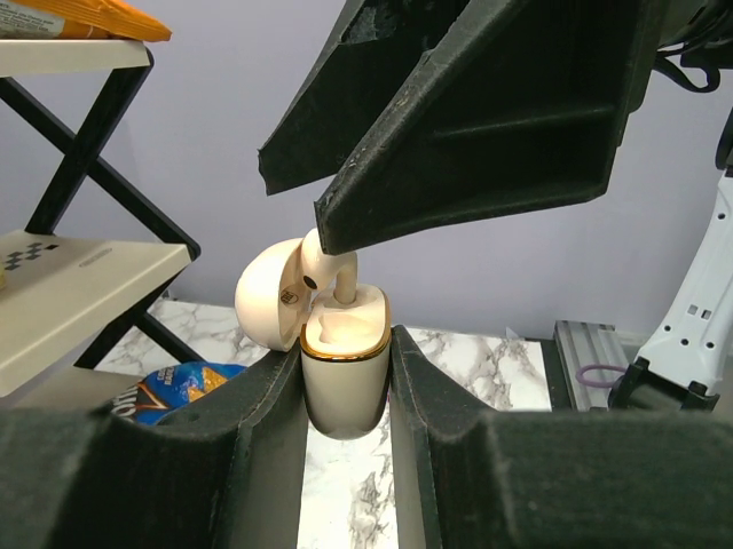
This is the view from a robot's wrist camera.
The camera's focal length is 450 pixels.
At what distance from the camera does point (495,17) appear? That's 9.5 centimeters.
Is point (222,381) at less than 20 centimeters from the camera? No
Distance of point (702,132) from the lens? I'd say 58.6 centimeters.
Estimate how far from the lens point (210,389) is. The depth is 52.7 centimeters.
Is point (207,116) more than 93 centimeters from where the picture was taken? No
